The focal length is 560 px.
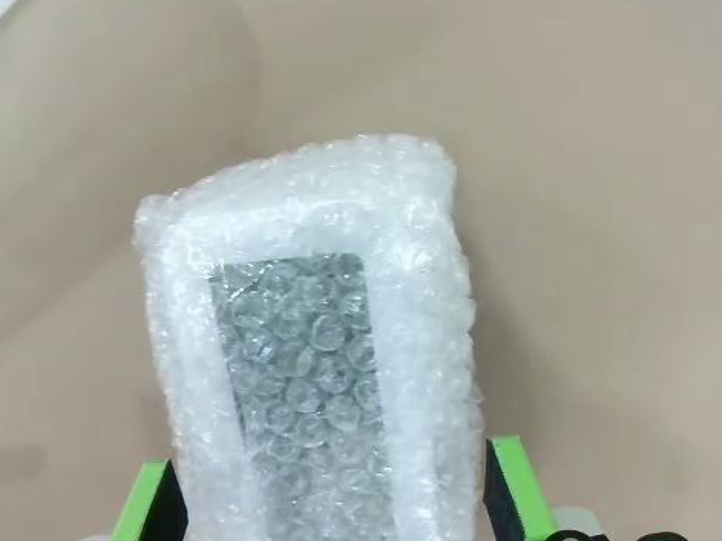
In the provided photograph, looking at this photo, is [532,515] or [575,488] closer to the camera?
[532,515]

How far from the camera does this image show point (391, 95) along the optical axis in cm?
19.7

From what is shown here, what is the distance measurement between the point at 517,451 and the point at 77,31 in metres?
0.231

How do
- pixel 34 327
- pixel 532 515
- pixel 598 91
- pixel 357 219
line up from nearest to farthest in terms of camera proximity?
pixel 532 515, pixel 357 219, pixel 598 91, pixel 34 327

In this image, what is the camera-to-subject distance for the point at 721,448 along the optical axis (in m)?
0.196

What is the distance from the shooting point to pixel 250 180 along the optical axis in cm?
13.8

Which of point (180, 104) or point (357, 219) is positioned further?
point (180, 104)

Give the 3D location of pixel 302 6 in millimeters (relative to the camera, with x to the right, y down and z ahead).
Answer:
(-21, -101, 197)

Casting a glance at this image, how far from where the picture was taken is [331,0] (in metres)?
0.196

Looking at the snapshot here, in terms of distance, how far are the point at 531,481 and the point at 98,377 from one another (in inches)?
7.12

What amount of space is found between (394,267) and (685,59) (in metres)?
0.159

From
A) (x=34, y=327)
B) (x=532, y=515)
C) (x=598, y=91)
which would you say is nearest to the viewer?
(x=532, y=515)

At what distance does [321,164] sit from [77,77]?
141 millimetres

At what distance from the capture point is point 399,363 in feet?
0.447

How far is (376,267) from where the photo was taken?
132mm

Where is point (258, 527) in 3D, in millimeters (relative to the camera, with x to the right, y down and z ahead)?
(-31, 79, 156)

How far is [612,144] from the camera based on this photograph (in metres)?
0.192

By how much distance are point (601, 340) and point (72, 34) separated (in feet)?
0.823

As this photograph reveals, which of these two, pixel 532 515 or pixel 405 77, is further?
pixel 405 77

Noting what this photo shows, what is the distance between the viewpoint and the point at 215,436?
5.92 inches

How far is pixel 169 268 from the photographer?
140mm

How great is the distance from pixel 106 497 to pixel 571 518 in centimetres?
20.4

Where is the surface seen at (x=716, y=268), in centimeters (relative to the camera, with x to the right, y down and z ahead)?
(14.2, -0.3, 19.1)
